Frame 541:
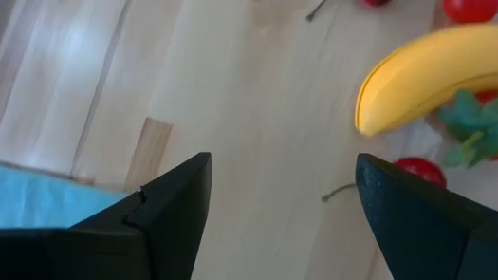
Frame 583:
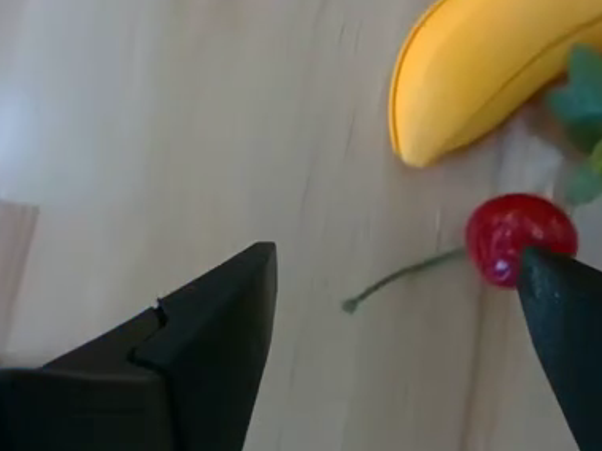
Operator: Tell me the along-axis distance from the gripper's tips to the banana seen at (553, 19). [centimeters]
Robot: 2.8
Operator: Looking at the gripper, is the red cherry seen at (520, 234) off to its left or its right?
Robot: right
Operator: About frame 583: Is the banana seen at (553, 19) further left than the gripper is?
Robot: No
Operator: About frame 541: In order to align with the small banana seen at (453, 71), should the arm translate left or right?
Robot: right
